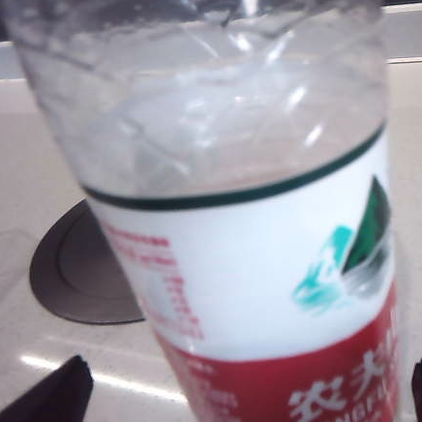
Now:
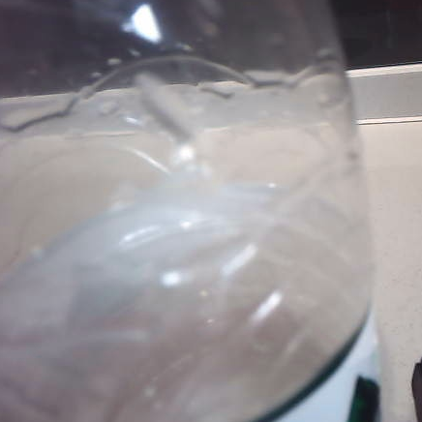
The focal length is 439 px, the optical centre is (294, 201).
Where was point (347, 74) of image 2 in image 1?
[384, 9]
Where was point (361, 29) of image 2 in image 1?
out of view
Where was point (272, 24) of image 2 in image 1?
out of view
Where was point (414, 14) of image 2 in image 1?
out of view
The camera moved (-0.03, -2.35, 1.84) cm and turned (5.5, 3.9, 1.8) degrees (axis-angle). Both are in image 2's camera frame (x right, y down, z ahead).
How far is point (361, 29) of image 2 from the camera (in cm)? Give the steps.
Match in image 1: out of view, so can't triangulate
Estimated depth ≈ 46.4 cm
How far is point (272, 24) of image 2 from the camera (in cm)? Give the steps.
Match in image 1: out of view, so can't triangulate
Estimated depth ≈ 50.5 cm
